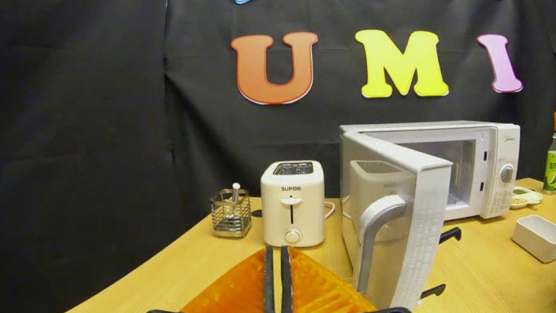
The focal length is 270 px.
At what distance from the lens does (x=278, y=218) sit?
467mm

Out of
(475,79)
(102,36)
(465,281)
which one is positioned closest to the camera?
(465,281)

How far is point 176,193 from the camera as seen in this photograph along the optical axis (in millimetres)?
892

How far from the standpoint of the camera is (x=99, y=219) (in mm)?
616

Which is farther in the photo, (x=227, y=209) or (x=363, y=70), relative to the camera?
(x=363, y=70)

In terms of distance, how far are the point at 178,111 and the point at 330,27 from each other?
647 millimetres

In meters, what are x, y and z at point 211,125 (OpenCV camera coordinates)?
(-0.232, -0.118, 0.874)

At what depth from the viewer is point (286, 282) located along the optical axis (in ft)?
0.354

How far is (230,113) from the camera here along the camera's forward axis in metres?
0.868

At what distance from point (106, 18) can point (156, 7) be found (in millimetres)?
237

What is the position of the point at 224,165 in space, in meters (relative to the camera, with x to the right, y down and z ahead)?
(-0.192, 0.040, 0.918)

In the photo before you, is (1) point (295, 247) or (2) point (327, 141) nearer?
(1) point (295, 247)

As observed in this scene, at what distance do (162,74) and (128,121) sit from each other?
23.8cm

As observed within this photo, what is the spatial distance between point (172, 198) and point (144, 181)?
14.1 centimetres

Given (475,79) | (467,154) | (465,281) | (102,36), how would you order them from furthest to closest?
1. (475,79)
2. (102,36)
3. (467,154)
4. (465,281)

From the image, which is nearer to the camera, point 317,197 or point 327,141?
point 317,197

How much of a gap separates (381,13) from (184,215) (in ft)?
3.734

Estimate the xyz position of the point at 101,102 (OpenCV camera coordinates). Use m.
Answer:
(-0.519, -0.167, 0.621)

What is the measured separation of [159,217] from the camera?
81.6cm

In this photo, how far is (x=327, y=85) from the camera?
83.7 cm

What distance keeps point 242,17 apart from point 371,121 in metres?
0.642

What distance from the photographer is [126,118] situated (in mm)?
705

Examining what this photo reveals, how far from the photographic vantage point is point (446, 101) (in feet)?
2.544
